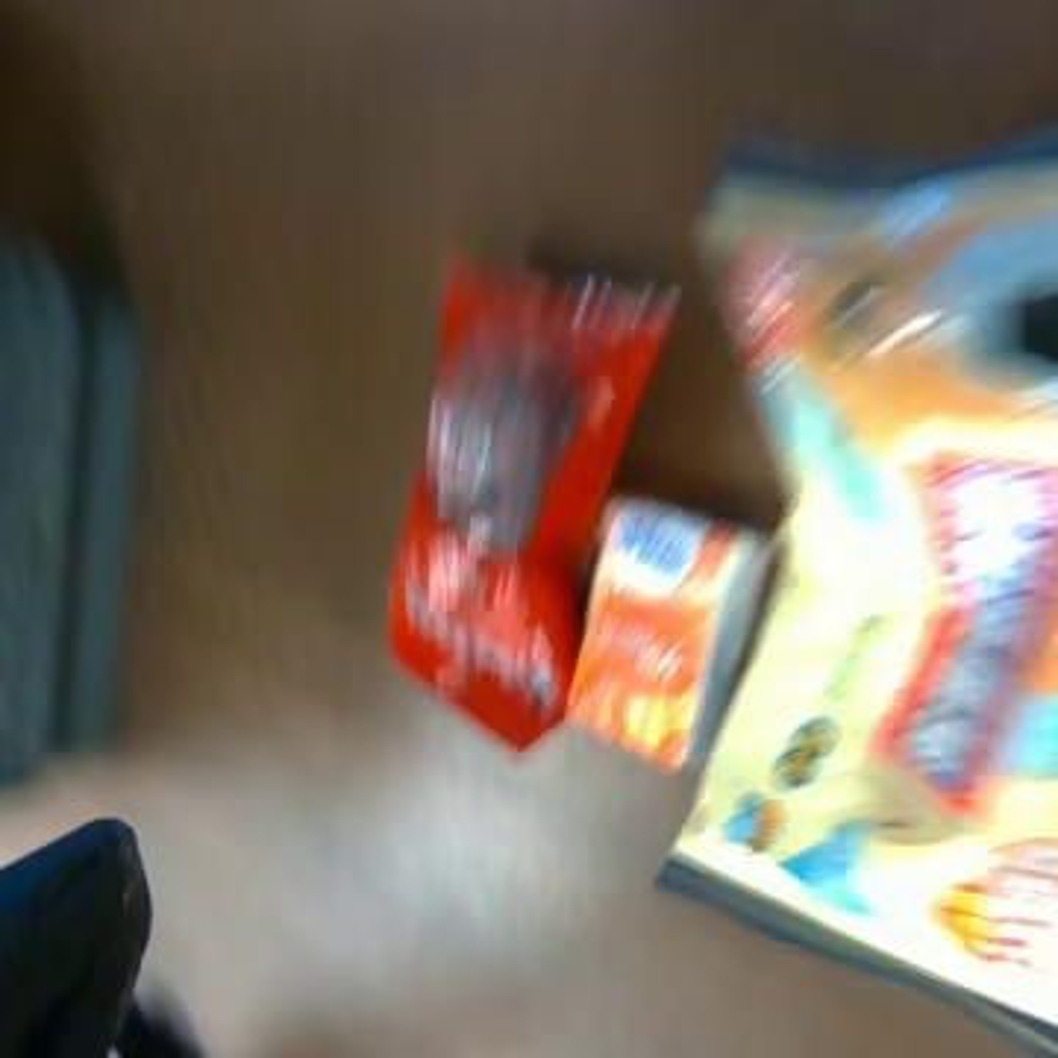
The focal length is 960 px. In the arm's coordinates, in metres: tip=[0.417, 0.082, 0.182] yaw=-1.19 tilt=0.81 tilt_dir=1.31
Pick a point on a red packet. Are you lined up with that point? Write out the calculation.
Red packet: pixel (548, 342)
Spot straight below the gripper: (1036, 696)
Offset right in the picture ≈ -0.164 m
Offset up in the picture ≈ 0.101 m
Picture right, in the arm's axes = (cos(yaw), sin(yaw)) = (cos(-1.19), sin(-1.19)) = (0.372, -0.928)
Picture up, in the arm's axes = (-sin(yaw), cos(yaw)) = (0.928, 0.372)
Move = offset right × picture right + offset up × picture up = -0.164 × (0.372, -0.928) + 0.101 × (0.928, 0.372) = (0.033, 0.190) m
Goal = tip + move = (0.417, 0.082) + (0.033, 0.190) = (0.450, 0.272) m
Distance to move = √(0.033² + 0.190²) = 0.193 m
Lined up (within 0.02 m)? 0.193 ≥ 0.02, so no
